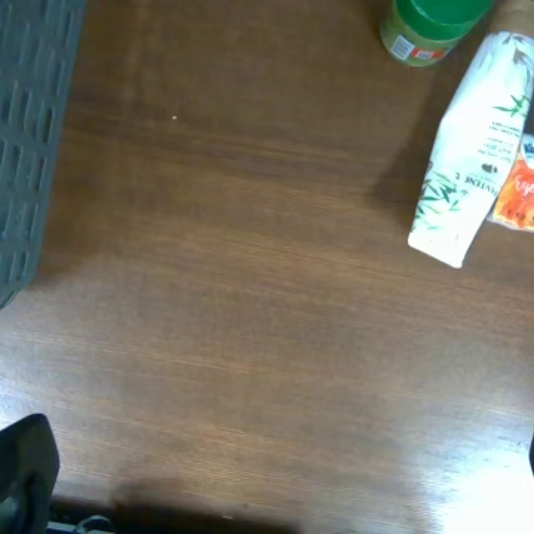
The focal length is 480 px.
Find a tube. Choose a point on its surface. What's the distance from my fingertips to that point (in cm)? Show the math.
Where the fingertips would meet: at (294, 438), depth ≈ 9.5 cm
Tube: at (485, 116), depth ≈ 38.6 cm
Ahead = object depth - fingertip depth = 38.6 - 9.5 = 29.1 cm
Right of the fingertips ≈ 15.1 cm
Down from the fingertips ≈ -15.6 cm
Straight-line distance = sqrt(ahead^2 + right^2 + down^2) = sqrt(29.1^2 + 15.1^2 + (-15.6)^2) = 36.3 cm
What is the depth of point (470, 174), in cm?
38.7
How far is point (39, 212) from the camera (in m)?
0.390
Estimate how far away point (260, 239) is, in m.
0.418
